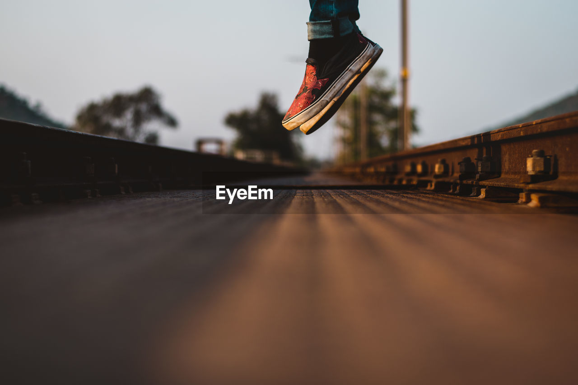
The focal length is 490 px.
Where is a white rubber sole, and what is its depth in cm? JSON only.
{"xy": [332, 90], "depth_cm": 102.6}
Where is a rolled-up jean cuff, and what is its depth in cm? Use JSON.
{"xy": [330, 28], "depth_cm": 100.6}
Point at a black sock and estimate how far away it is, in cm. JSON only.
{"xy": [325, 49], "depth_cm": 104.5}
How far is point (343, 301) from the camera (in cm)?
49.0
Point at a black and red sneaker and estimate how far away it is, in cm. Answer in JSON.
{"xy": [330, 84], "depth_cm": 103.1}
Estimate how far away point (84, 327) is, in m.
0.462
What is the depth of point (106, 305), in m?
0.478
